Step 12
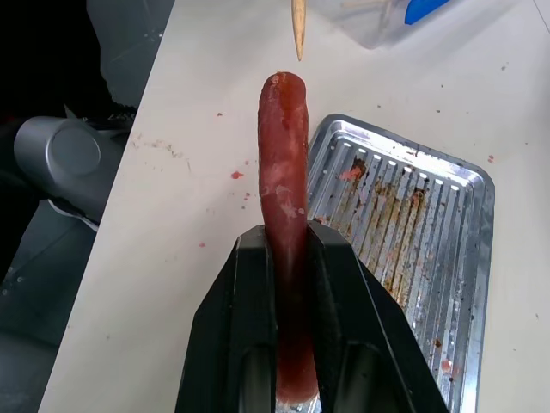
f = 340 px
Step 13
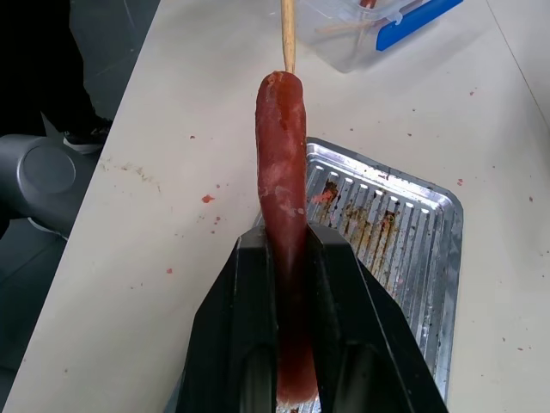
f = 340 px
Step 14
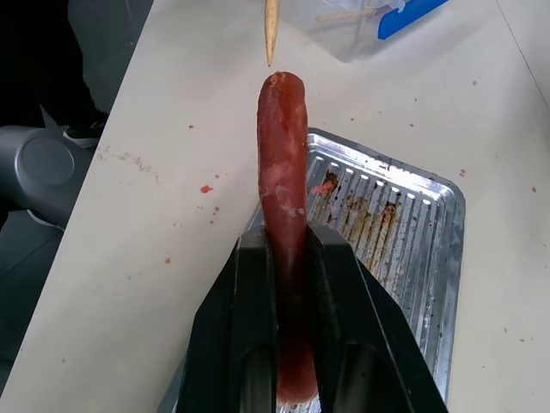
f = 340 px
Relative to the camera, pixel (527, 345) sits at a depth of 210 mm.
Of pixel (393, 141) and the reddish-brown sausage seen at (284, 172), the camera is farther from pixel (393, 141).
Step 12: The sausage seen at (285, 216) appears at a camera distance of 83 mm.
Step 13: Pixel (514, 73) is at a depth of 365 mm.
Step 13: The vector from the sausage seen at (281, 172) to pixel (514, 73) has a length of 403 mm.
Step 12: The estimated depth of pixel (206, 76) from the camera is 283 mm.
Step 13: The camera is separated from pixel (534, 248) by 253 mm.
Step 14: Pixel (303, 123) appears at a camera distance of 98 mm.
